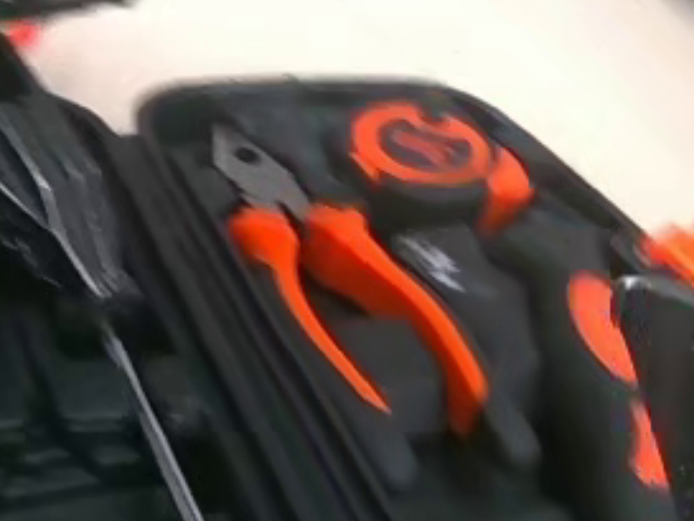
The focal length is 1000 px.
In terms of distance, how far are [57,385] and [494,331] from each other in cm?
12.0

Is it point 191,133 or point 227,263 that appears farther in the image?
point 191,133

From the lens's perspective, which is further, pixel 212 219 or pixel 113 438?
pixel 212 219

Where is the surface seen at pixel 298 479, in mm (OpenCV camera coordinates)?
(-11, 47, 219)

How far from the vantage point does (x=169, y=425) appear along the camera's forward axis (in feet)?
0.74

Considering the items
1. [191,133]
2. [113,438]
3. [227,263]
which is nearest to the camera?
[113,438]

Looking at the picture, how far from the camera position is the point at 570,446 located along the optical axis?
251 millimetres

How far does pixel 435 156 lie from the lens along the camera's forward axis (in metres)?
0.34

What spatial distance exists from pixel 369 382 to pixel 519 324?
54 mm

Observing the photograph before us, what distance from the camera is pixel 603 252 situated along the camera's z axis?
0.32 meters

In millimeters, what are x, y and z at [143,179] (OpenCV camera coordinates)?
(-60, -24, 289)

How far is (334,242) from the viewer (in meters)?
0.29

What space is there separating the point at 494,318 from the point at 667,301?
190 millimetres

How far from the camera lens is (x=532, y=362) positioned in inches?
10.75

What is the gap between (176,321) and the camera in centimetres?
25.0

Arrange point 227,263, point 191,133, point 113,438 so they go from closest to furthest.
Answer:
point 113,438 < point 227,263 < point 191,133

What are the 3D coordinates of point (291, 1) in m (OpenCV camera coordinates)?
(-0.028, -0.131, 0.504)

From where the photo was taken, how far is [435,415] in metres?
0.26

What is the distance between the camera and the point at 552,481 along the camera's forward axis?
24.8 cm

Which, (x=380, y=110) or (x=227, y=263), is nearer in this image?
(x=227, y=263)

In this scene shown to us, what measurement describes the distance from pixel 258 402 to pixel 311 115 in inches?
5.94

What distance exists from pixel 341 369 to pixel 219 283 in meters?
0.04

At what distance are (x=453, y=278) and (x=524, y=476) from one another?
0.222 ft
